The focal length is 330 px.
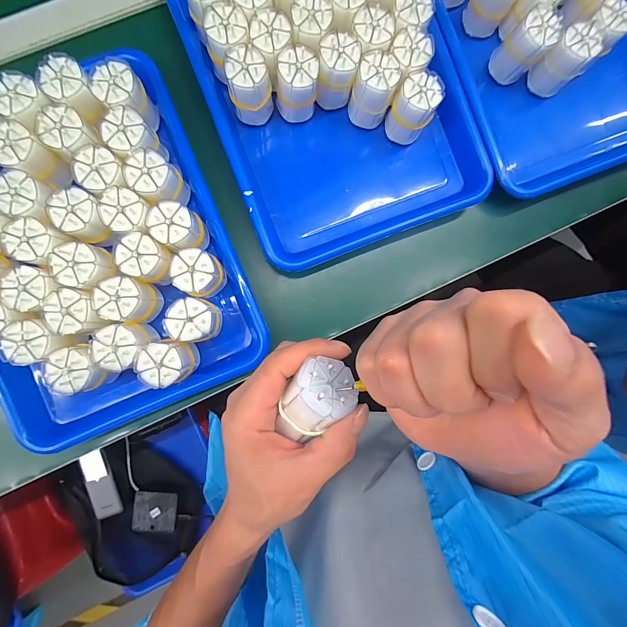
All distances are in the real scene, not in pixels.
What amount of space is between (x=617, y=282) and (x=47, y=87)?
80.6cm

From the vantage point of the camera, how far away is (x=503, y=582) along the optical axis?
19.2 cm

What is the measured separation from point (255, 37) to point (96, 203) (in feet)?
0.660

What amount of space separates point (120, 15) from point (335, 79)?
243 mm

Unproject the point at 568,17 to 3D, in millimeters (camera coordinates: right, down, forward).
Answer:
(275, -320, 353)

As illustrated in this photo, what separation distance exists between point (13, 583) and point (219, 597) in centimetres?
58.9

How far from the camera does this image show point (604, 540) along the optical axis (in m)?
0.212

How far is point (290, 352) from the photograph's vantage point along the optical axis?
19.7 centimetres

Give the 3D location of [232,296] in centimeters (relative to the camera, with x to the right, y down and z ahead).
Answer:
(-8.3, -1.8, 33.6)

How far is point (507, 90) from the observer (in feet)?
1.216

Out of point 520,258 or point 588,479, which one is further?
point 520,258

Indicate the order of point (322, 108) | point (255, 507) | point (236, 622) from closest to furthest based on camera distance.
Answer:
point (255, 507) < point (236, 622) < point (322, 108)

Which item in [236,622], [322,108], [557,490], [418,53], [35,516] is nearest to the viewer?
[236,622]

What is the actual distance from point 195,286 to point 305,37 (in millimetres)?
243

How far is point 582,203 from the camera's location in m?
0.379

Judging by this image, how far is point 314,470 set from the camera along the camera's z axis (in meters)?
0.187

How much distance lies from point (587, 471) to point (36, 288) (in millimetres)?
470

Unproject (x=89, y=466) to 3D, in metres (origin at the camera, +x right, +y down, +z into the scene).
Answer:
(-0.405, 0.277, 0.593)

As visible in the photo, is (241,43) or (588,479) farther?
(241,43)

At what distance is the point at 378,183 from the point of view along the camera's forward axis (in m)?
0.358

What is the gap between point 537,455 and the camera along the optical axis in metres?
0.130

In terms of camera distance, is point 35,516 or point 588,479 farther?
point 35,516

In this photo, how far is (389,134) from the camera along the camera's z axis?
345 millimetres
